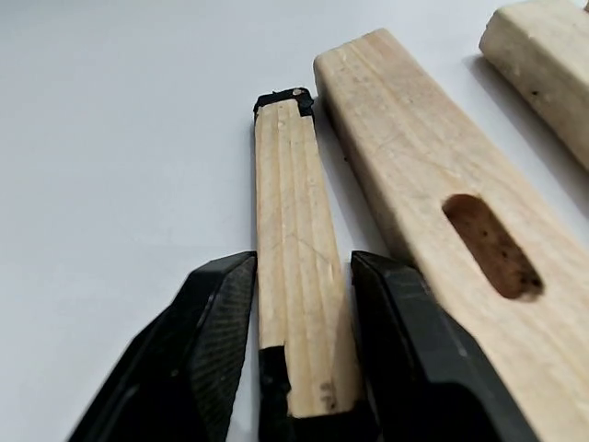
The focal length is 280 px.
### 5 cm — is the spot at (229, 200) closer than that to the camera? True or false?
False.

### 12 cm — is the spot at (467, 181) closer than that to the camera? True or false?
True.

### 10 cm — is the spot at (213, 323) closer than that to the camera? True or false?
True.

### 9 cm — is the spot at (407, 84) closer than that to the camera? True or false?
False.

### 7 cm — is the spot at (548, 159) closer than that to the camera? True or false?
False.

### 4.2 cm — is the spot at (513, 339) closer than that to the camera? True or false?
False.

